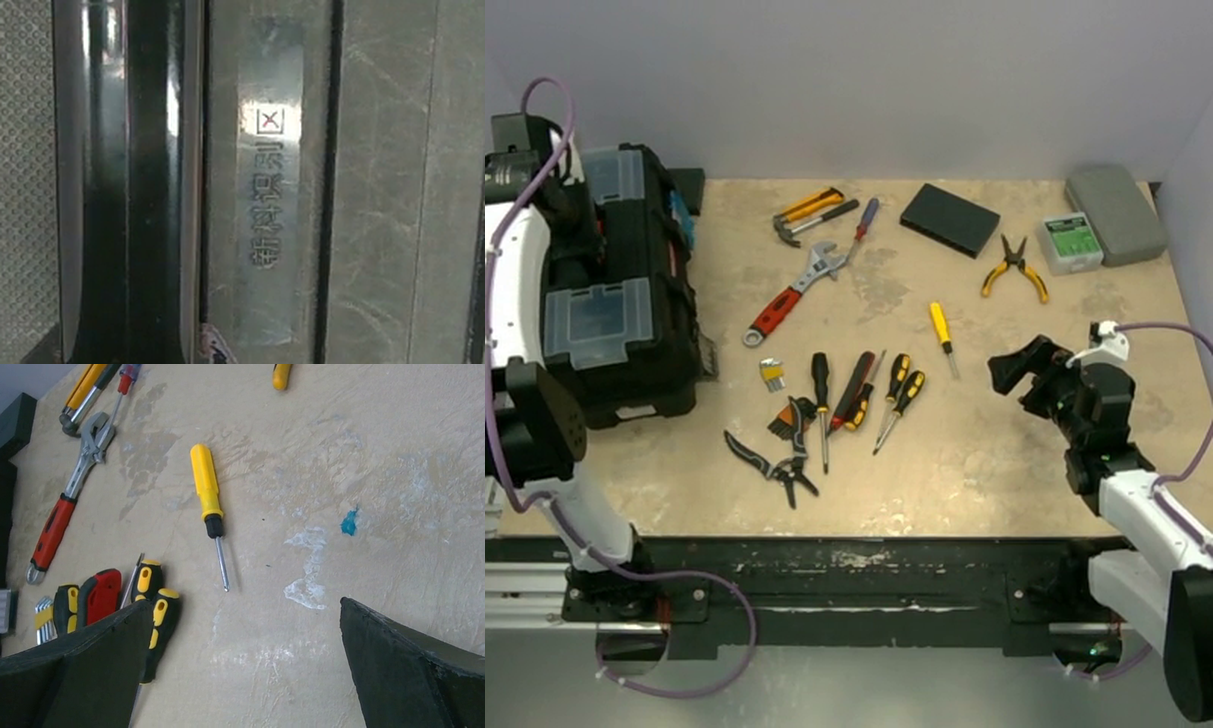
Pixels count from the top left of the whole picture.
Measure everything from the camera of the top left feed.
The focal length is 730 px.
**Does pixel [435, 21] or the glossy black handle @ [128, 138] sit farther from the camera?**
pixel [435, 21]

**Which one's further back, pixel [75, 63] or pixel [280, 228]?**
pixel [280, 228]

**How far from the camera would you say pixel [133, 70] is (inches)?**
~3.7 inches

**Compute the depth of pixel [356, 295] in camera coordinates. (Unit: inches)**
~6.4 inches

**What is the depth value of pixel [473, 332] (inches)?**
~6.7 inches

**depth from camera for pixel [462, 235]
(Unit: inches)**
~6.5 inches

